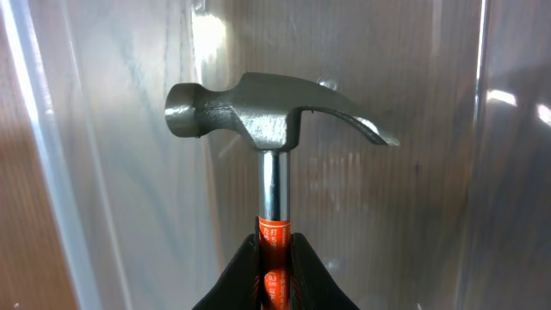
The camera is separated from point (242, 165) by 186 millimetres.
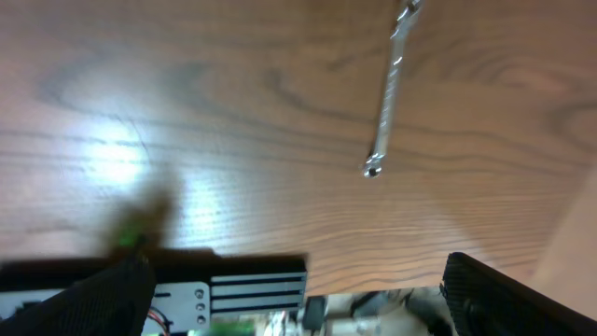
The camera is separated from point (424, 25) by 261 millimetres.
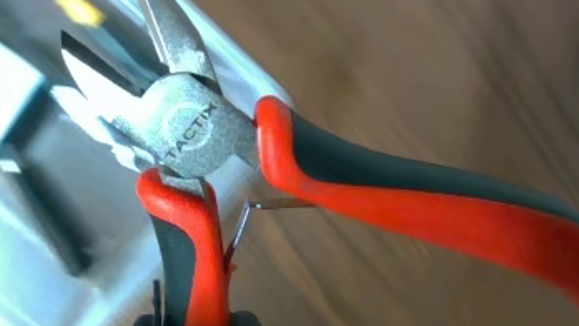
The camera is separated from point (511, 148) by 405 millimetres.
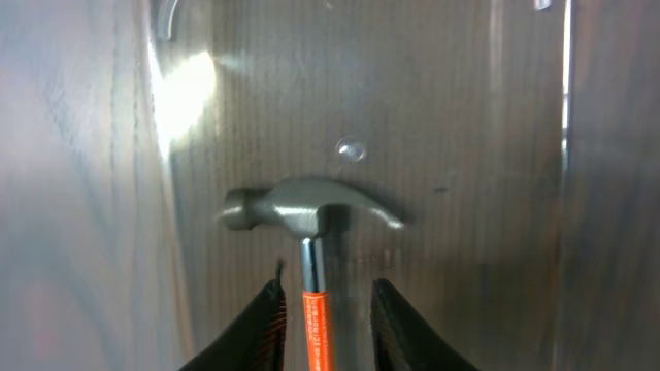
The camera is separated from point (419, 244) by 140 millimetres.
